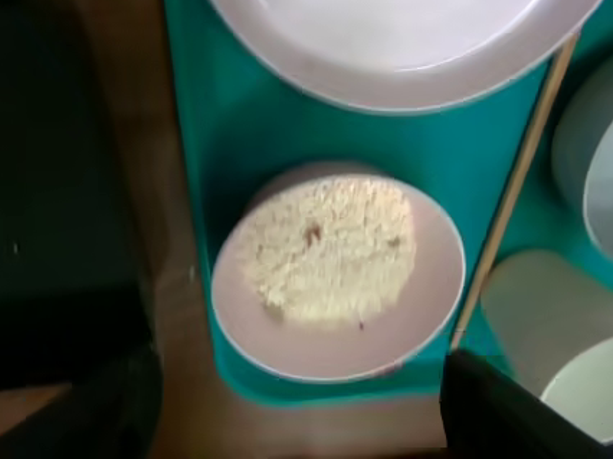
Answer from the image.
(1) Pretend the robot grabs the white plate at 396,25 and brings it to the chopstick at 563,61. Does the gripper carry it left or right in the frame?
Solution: right
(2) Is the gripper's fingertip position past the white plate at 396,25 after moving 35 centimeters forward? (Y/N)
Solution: Y
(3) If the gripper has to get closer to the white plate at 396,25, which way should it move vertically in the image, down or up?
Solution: up
